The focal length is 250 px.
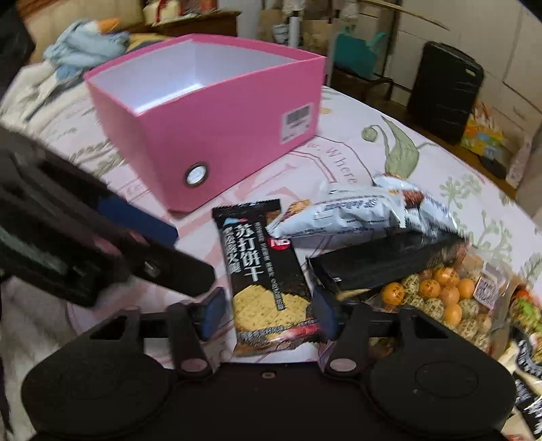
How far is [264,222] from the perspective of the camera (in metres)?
0.213

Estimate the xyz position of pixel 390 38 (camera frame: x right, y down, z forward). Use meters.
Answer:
(0.671, -1.072, 0.936)

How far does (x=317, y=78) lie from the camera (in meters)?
0.233

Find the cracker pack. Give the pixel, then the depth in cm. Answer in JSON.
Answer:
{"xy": [264, 271], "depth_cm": 18.0}

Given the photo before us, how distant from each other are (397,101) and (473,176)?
55.23 inches

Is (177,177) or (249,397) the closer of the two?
(249,397)

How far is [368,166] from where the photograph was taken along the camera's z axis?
268 mm

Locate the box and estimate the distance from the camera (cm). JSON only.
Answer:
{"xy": [220, 136], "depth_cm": 19.9}

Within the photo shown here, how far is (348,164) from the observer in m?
0.269

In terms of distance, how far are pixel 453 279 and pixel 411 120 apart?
1441 millimetres

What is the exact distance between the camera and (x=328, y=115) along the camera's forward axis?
0.339 m

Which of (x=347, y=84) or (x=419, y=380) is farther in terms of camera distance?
(x=347, y=84)

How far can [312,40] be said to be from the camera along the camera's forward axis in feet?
3.768

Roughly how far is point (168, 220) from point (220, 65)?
28.4 centimetres

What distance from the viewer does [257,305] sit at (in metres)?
0.163

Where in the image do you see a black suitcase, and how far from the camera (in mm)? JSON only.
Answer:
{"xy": [444, 92], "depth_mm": 920}

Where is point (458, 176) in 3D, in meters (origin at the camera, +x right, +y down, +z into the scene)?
(0.266, -0.082, 0.272)

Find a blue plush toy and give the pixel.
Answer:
[85, 44]

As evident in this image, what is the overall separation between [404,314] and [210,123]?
0.182 m

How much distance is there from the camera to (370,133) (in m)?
0.313

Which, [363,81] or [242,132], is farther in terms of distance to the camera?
[363,81]
